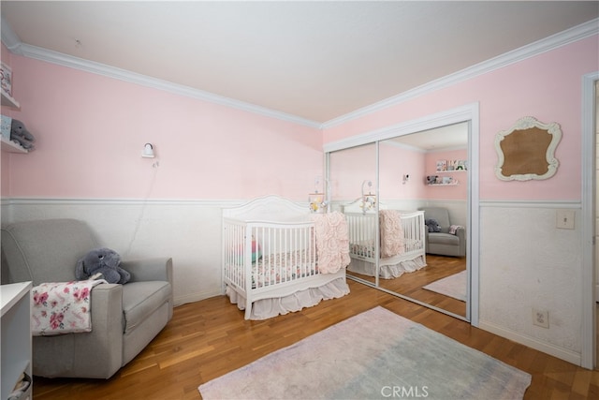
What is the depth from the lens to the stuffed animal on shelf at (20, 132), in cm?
168.3
